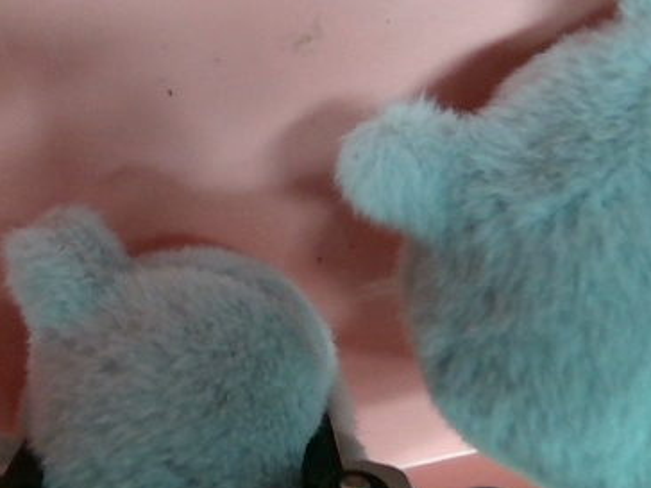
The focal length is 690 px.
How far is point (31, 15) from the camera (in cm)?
14.3
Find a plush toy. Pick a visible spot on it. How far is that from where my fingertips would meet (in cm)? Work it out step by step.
Where the fingertips would meet: at (186, 426), depth ≈ 16.4 cm
Plush toy: at (181, 387), depth ≈ 12.1 cm
Forward = object depth - fingertip depth = 12.1 - 16.4 = -4.3 cm
Right of the fingertips ≈ 0.2 cm
Down from the fingertips ≈ -2.3 cm
Total distance = sqrt(forward^2 + right^2 + down^2) = sqrt((-4.3)^2 + 0.2^2 + (-2.3)^2) = 4.9 cm
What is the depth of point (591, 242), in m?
0.10
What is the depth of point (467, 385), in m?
0.11
